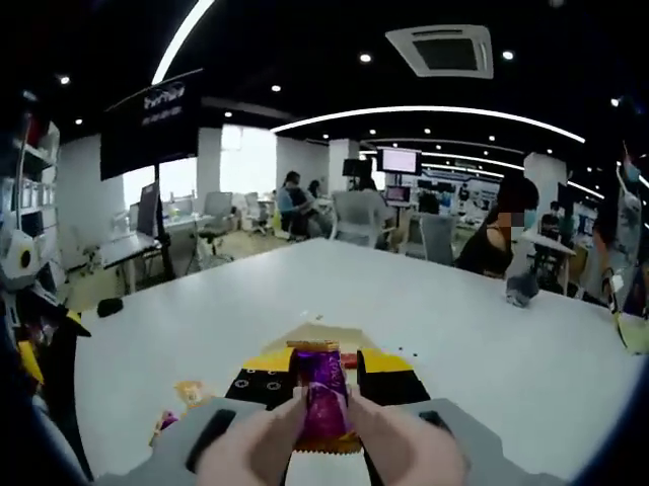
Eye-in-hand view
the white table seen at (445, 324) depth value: 0.44 m
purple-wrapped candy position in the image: (322, 397)
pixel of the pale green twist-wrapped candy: not visible
